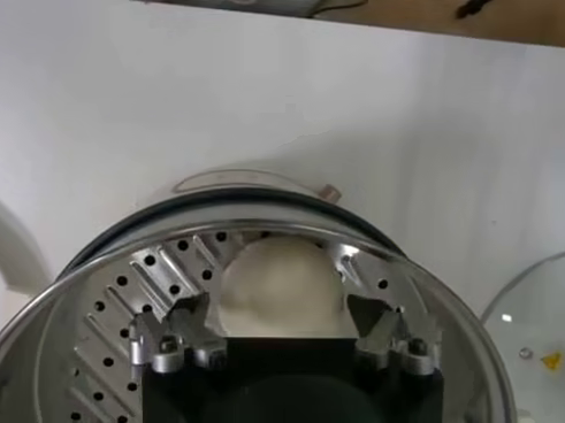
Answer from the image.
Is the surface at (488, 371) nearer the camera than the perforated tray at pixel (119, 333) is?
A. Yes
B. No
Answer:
A. Yes
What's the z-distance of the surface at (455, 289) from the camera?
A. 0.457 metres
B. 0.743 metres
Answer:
A. 0.457 metres
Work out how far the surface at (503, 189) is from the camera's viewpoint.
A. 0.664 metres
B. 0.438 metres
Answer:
B. 0.438 metres
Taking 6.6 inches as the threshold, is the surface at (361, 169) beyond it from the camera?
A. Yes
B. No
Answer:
A. Yes
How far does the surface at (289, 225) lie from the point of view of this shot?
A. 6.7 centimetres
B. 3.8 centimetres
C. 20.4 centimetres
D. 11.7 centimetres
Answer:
C. 20.4 centimetres
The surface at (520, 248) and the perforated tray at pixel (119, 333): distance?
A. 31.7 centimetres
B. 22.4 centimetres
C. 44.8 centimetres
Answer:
C. 44.8 centimetres
